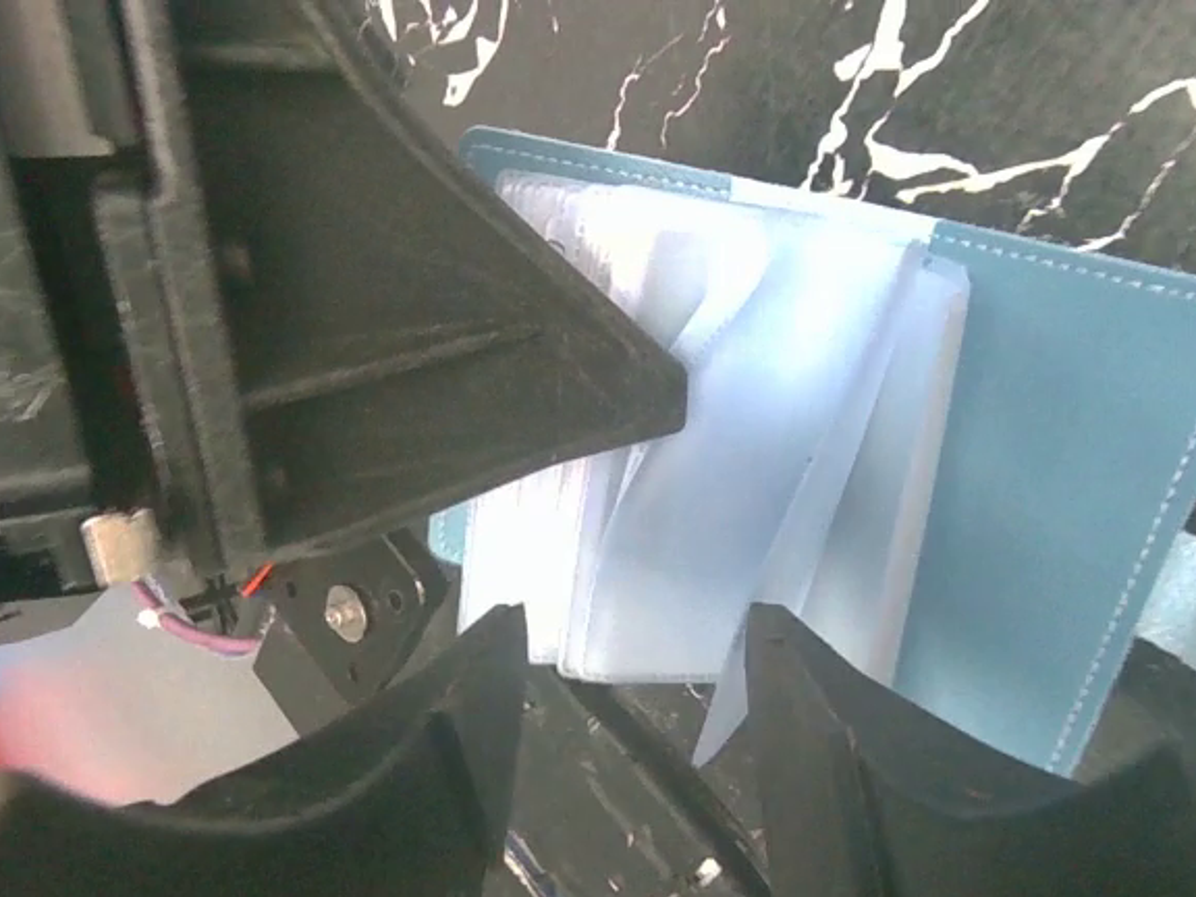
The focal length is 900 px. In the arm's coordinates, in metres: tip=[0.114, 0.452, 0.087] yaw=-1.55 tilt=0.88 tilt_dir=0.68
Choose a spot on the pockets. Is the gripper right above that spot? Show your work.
Pockets: at (702, 520)
Where the gripper would land: (717, 563)
Gap right in the image ≈ -0.003 m
Gap up in the image ≈ 0.009 m
Image right, in the arm's axes = (cos(yaw), sin(yaw)) = (cos(-1.55), sin(-1.55)) = (0.021, -1.000)
Image up, in the arm's axes = (-sin(yaw), cos(yaw)) = (1.000, 0.021)
Move = gap right × image right + gap up × image up = -0.003 × (0.021, -1.000) + 0.009 × (1.000, 0.021) = (0.009, 0.003) m
Target = tip + move = (0.114, 0.452) + (0.009, 0.003) = (0.123, 0.455) m
Length of the move = √(0.009² + 0.003²) = 0.009 m
Lined up (within 0.02 m)? 0.009 < 0.02, so yes
